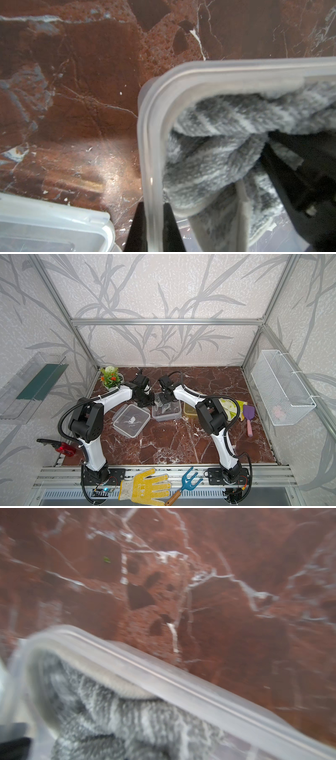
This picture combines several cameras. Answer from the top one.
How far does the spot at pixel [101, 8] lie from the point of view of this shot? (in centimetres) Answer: approximately 9.6cm
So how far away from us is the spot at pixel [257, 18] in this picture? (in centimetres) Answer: approximately 15.4cm
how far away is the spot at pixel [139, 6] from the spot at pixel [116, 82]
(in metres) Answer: approximately 0.051m
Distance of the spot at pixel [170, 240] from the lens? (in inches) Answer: approximately 2.7in
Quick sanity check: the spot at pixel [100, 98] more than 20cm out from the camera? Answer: no
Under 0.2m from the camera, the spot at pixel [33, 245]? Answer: yes
